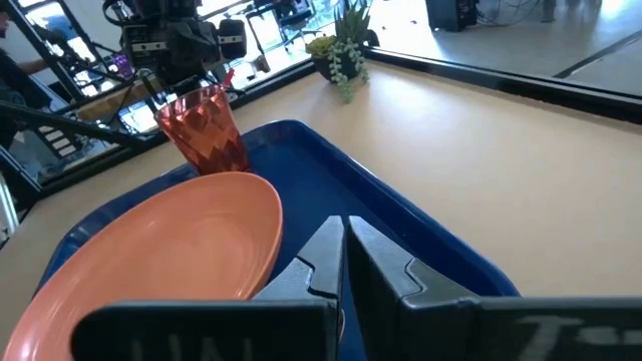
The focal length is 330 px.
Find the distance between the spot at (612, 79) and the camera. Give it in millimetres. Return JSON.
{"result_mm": 1758}

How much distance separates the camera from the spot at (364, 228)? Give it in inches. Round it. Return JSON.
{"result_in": 4}

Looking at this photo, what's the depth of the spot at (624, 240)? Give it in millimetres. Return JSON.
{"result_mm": 229}

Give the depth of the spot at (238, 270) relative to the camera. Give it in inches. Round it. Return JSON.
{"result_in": 12}

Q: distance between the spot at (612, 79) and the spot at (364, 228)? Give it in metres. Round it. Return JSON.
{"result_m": 2.37}

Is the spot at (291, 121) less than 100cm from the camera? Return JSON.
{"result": true}

